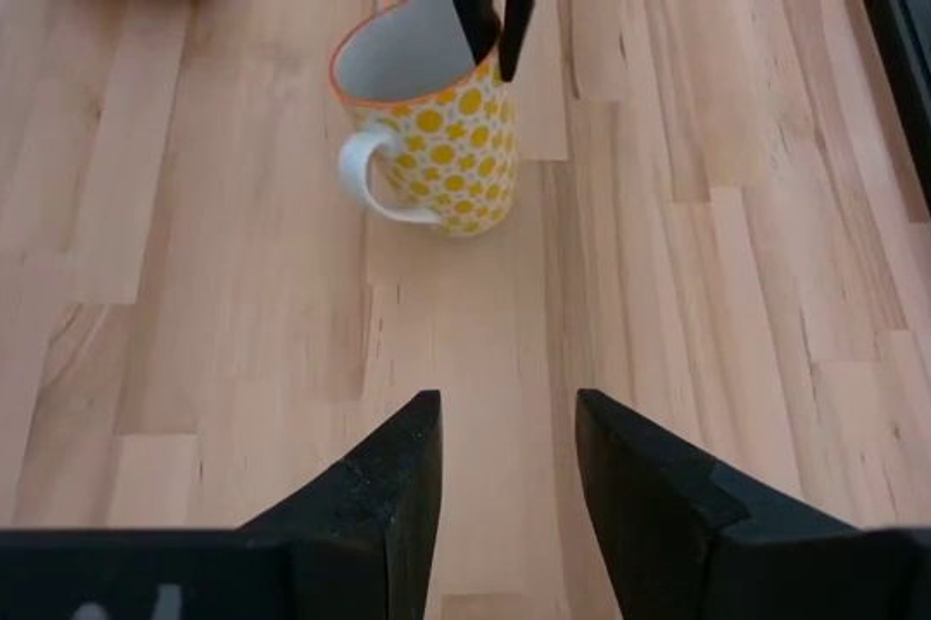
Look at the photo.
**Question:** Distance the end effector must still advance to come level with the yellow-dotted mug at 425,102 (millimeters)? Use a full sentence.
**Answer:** The yellow-dotted mug at 425,102 lies ahead of the gripper tips, along the gripper axis, by 167mm.

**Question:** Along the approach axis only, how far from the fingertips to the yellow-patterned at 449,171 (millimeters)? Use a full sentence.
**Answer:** In the gripper's forward direction, the gap from the tips to the yellow-patterned at 449,171 measures 197mm.

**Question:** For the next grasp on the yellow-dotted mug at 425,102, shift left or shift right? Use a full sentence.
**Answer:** To reach the yellow-dotted mug at 425,102, the hand has to go left.

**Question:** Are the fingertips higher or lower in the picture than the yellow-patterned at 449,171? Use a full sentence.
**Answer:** In the picture, the fingertips appear lower than the yellow-patterned at 449,171.

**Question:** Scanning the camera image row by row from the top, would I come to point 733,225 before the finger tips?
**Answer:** Yes.

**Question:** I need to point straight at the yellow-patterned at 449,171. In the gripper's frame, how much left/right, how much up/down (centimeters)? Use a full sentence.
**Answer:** The sideways and vertical offset from the gripper's axis to the yellow-patterned at 449,171 is 1.8cm to the left and 2.5cm up.

